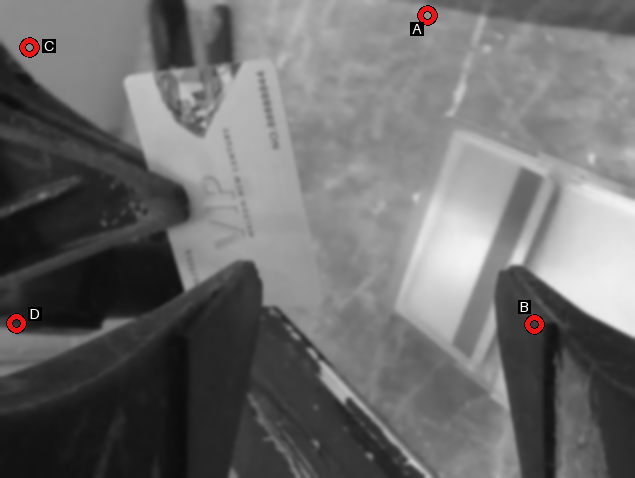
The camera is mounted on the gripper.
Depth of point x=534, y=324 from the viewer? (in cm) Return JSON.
{"estimate_cm": 9.9}
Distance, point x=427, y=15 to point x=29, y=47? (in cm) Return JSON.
{"estimate_cm": 50.8}
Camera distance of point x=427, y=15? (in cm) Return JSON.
{"estimate_cm": 32.1}
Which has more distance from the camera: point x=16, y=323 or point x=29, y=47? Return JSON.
{"estimate": "point x=29, y=47"}
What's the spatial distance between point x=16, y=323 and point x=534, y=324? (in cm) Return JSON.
{"estimate_cm": 42.4}
